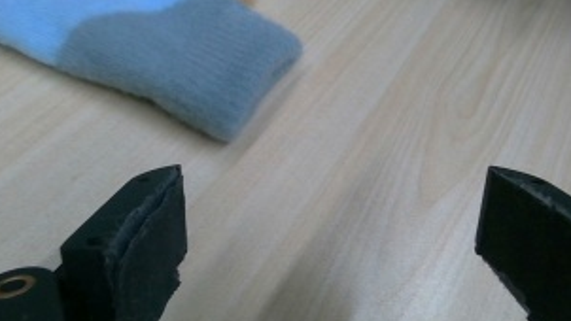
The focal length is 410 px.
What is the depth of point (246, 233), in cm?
13.4
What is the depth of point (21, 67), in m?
0.14
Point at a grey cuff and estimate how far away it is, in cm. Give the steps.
Pixel: (197, 55)
Edge pixels: (111, 15), (269, 86)
Size in pixels = √((269 - 111)² + (86 - 15)²) = 173 px
Real size ≈ 6.1 cm
Depth = focal length · real size / size in pixels = 410 · 6.1 / 173 = 14.5 cm
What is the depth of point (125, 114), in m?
0.14
